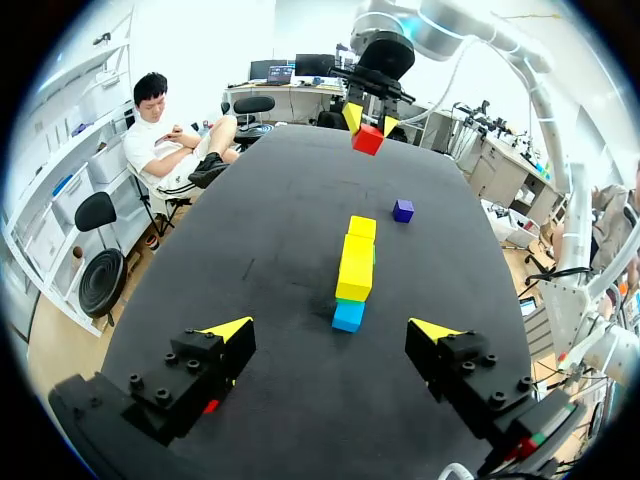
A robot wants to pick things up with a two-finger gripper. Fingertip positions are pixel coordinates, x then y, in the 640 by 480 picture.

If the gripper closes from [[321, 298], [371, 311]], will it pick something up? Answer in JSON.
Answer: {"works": false, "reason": "off_balance"}

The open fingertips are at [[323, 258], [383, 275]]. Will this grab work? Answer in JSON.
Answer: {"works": true}

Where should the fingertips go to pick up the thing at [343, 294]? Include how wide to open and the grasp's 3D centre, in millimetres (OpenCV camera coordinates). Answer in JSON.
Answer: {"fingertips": [[331, 259], [375, 268]], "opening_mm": 53, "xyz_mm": [27, 22, 239]}

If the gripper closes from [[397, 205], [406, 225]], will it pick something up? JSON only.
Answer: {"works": true}

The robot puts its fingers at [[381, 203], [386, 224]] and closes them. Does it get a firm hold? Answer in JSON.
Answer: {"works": false, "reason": "misses"}

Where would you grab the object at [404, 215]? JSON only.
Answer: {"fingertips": [[391, 204], [413, 225]]}

